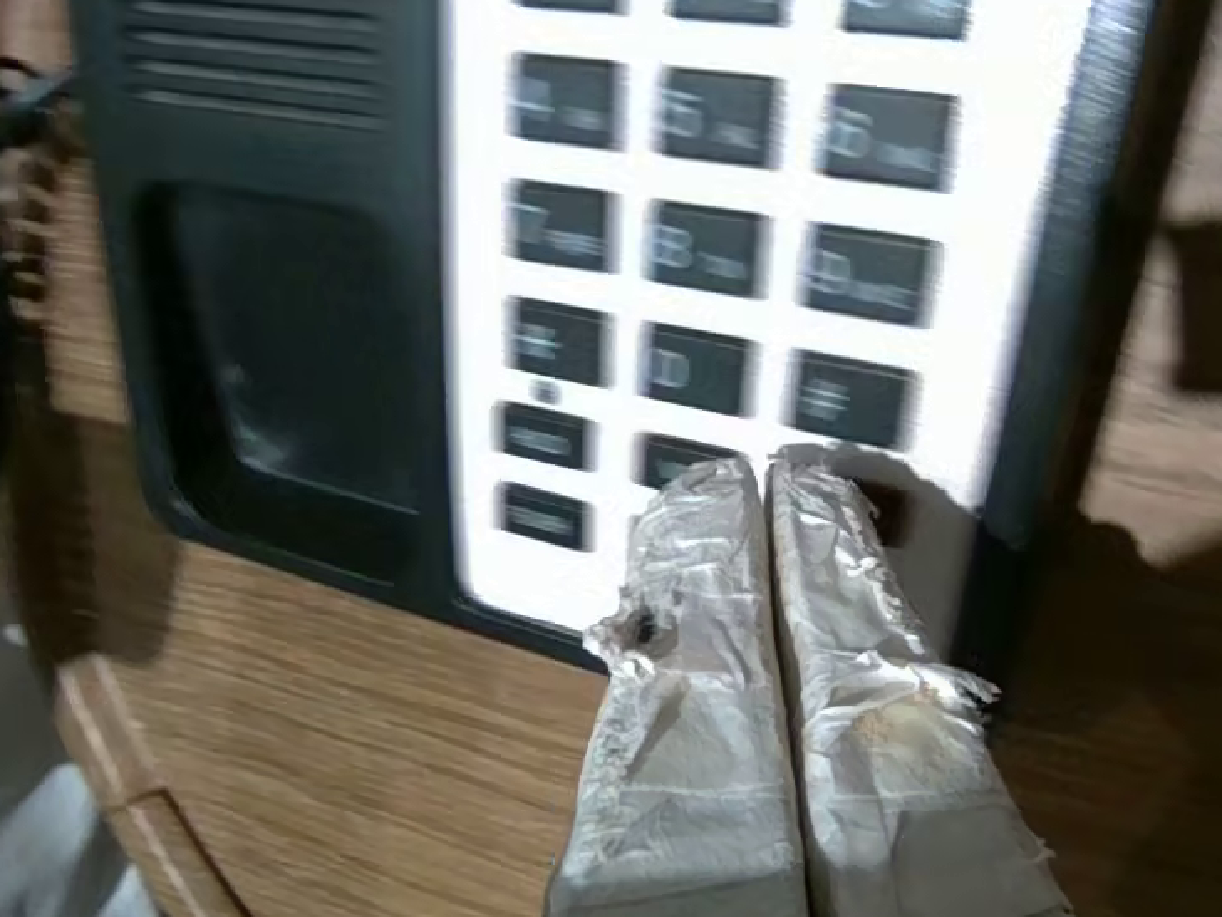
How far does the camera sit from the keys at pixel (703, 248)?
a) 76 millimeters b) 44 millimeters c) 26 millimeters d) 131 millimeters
d) 131 millimeters
